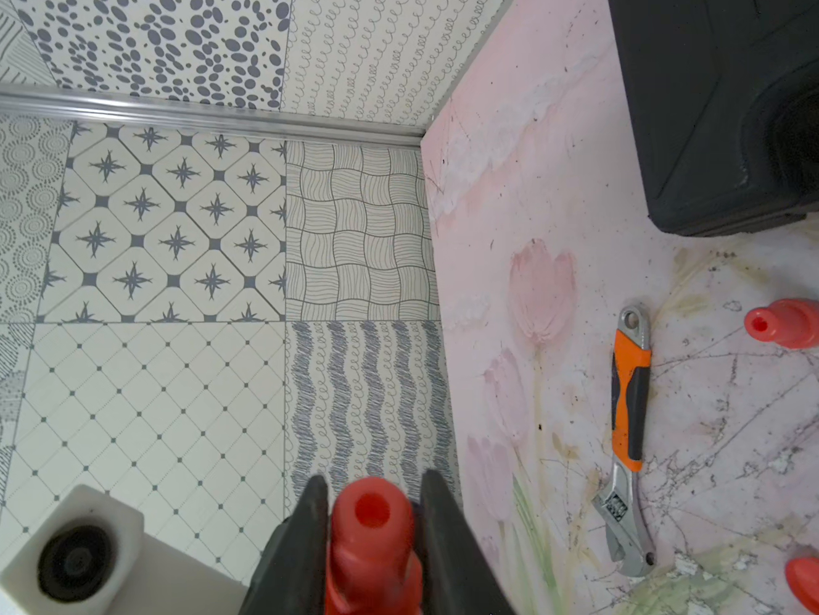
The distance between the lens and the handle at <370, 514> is 3.4 in.
